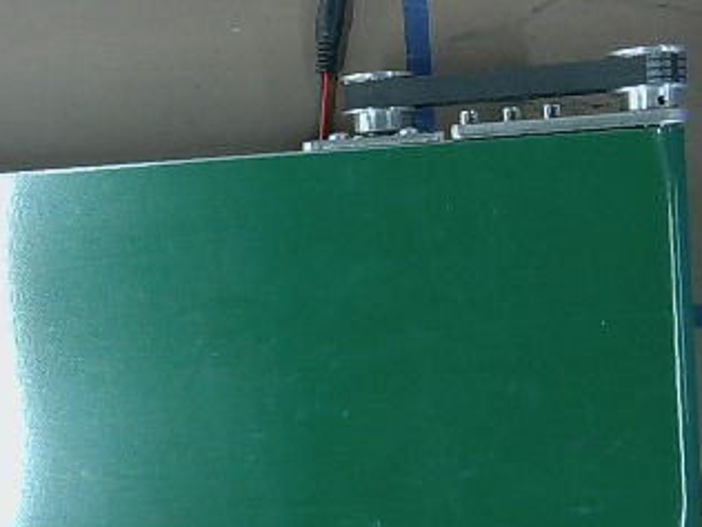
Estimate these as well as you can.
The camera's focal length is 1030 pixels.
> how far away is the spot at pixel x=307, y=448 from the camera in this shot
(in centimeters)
approx. 37 cm
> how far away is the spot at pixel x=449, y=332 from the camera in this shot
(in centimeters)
approx. 36 cm
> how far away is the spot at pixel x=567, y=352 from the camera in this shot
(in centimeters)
approx. 36 cm
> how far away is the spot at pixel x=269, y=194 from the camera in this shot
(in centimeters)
approx. 36 cm
